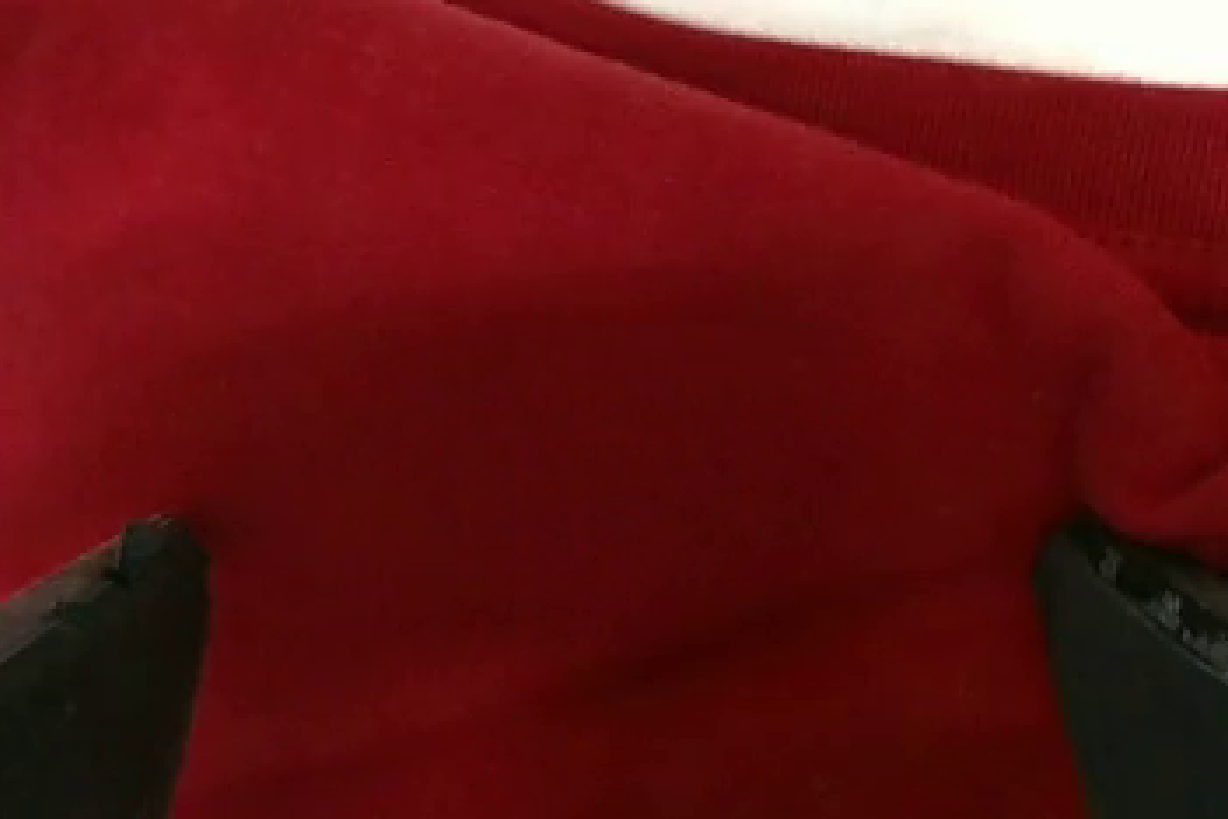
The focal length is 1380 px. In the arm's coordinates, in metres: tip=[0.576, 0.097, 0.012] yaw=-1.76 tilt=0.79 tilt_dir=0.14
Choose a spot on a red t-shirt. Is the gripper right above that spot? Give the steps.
Red t-shirt: at (29, 155)
Spot straight below the gripper: (621, 547)
Gap right in the image ≈ -0.070 m
Gap up in the image ≈ 0.043 m
Image right, in the arm's axes = (cos(yaw), sin(yaw)) = (cos(-1.76), sin(-1.76)) = (-0.188, -0.982)
Image up, in the arm's axes = (-sin(yaw), cos(yaw)) = (0.982, -0.188)
Move = gap right * image right + gap up * image up = -0.070 * (-0.188, -0.982) + 0.043 * (0.982, -0.188) = (0.055, 0.061) m
Goal = tip + move = (0.576, 0.097) + (0.055, 0.061) = (0.631, 0.158) m
Length of the move = sqrt(0.055^2 + 0.061^2) = 0.082 m
Lined up (within 0.02 m)? 0.082 >= 0.02, so no
